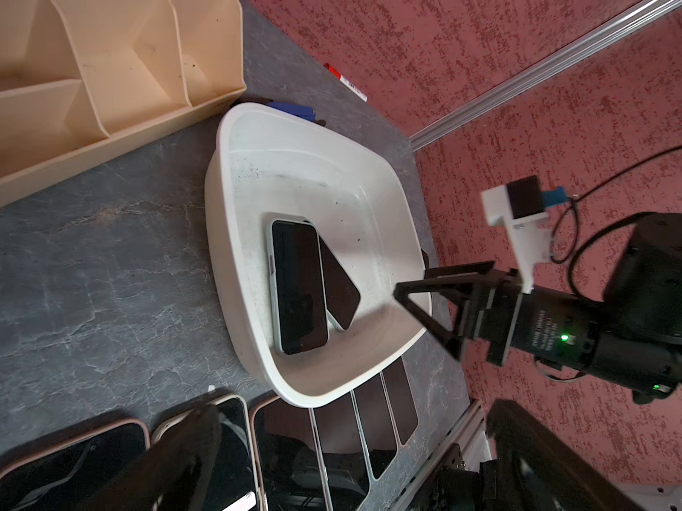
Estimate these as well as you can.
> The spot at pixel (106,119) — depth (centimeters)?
22.9 cm
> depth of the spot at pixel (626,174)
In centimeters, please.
58.8 cm
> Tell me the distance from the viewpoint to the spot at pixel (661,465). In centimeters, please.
53.7 cm
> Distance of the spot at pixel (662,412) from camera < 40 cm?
nope
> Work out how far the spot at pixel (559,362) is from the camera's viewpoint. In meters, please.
0.229 m
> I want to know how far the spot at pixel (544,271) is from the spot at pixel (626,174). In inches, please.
10.0 in
